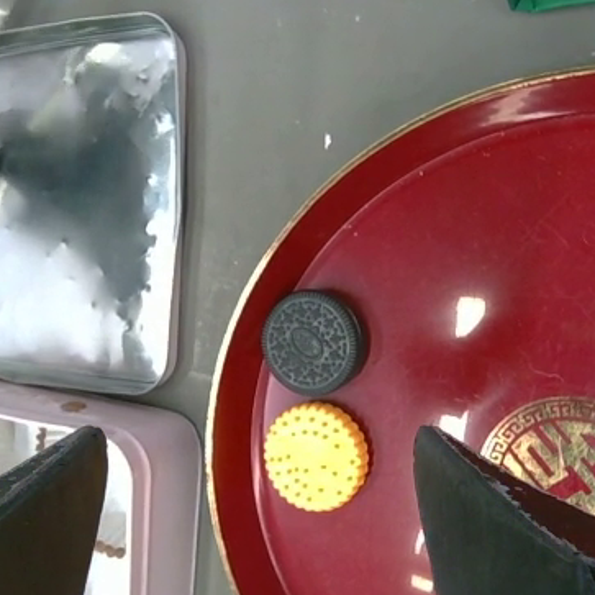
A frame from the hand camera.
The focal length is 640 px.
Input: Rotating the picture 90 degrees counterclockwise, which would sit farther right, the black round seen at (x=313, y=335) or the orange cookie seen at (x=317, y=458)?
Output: the orange cookie
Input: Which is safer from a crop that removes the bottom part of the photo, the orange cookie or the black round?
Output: the black round
